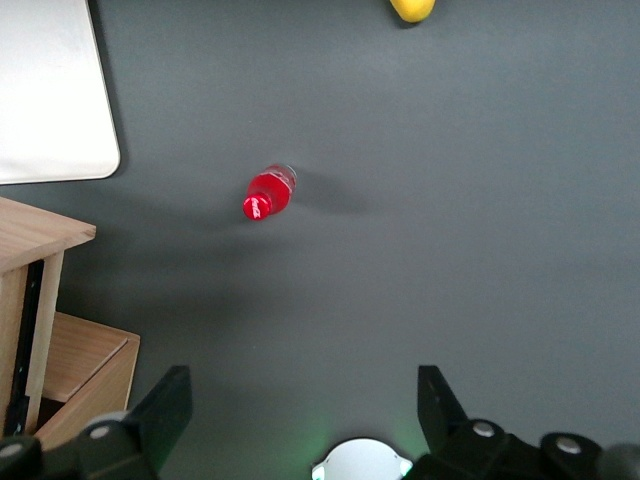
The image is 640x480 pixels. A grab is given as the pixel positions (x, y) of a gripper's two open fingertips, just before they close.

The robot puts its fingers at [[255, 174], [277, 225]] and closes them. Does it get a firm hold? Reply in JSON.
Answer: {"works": true}

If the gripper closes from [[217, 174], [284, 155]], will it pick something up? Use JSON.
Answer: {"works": false, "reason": "misses"}

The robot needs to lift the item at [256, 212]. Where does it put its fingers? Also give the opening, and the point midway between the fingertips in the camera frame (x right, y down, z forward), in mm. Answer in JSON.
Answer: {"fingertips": [[242, 181], [285, 214]], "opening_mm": 58, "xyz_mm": [-66, -47, 422]}

